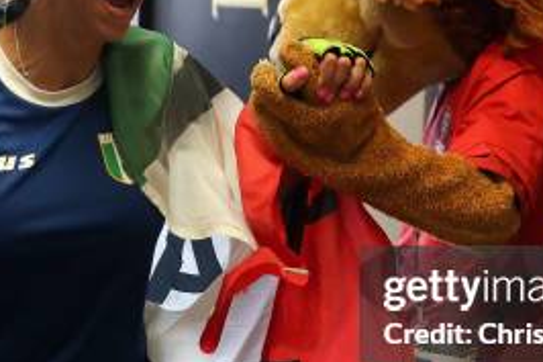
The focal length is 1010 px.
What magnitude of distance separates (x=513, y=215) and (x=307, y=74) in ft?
1.15

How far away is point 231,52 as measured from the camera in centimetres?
345

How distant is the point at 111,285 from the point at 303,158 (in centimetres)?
30

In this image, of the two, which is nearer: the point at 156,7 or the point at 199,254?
the point at 199,254

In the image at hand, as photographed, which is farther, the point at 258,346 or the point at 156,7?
the point at 156,7

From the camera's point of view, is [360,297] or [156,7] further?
[156,7]

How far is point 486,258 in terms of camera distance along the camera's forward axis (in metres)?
1.56

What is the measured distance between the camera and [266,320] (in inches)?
57.2

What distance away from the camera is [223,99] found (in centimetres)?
146

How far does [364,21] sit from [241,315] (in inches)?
19.3

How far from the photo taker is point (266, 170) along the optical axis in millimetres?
1429

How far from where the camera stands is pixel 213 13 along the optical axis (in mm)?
3547

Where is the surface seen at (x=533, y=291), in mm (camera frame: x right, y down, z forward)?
(405, 170, 1578)

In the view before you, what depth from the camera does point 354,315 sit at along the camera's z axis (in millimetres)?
1462

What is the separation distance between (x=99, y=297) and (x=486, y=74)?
632mm

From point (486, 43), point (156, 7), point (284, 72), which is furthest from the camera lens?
point (156, 7)

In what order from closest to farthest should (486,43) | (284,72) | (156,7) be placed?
(284,72), (486,43), (156,7)

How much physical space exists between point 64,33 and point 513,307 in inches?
31.5

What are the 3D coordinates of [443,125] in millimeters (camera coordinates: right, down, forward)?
(271, -87, 1600)

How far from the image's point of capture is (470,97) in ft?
4.82

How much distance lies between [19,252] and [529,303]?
80 centimetres

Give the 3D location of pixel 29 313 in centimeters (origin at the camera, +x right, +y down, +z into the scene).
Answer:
(-30, 16, 124)

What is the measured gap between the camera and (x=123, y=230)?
129cm
